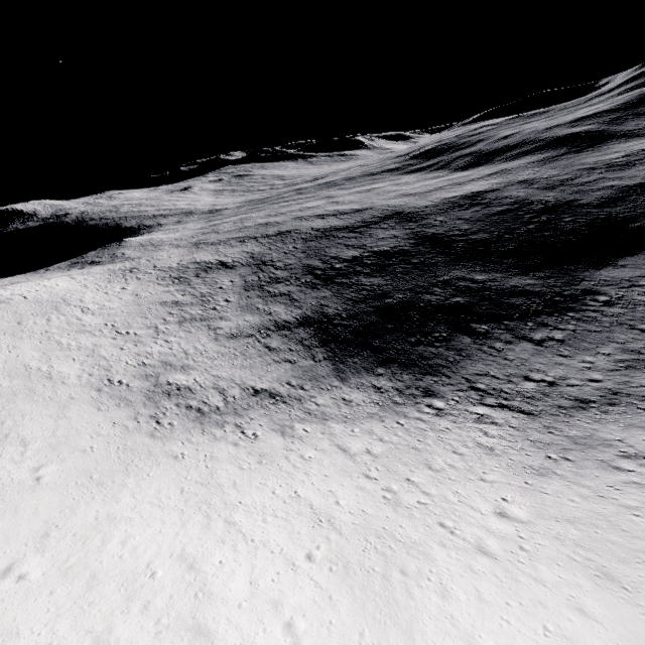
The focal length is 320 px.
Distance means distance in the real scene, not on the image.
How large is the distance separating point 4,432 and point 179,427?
13.0 meters

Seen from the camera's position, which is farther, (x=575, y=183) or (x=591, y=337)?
(x=575, y=183)

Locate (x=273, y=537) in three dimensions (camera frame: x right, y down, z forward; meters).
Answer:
(-2.69, 11.86, 17.78)

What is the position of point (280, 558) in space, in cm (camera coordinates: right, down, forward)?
(-211, 1192, 1627)

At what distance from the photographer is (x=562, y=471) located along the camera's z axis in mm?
20516

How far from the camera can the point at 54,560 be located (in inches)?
651

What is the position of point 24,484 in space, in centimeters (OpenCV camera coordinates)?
(-2008, 1091, 2175)

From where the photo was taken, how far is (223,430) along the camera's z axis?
29500mm

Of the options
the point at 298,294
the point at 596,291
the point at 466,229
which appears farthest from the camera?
the point at 466,229

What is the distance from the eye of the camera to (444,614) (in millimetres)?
12891

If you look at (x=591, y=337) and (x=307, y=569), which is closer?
(x=307, y=569)

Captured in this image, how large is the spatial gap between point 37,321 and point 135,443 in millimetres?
28036

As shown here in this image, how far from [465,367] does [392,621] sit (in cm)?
2473

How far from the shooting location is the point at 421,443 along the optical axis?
25531 millimetres

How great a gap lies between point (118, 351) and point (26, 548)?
2497cm

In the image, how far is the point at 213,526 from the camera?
1895 centimetres

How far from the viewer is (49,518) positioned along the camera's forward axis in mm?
19297

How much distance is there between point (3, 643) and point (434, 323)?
40.4 meters

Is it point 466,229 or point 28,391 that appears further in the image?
point 466,229

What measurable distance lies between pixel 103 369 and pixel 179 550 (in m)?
25.7

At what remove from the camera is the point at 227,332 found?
1752 inches

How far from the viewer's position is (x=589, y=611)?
41.4ft

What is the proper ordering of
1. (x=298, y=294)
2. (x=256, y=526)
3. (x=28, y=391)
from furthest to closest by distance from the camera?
(x=298, y=294) → (x=28, y=391) → (x=256, y=526)
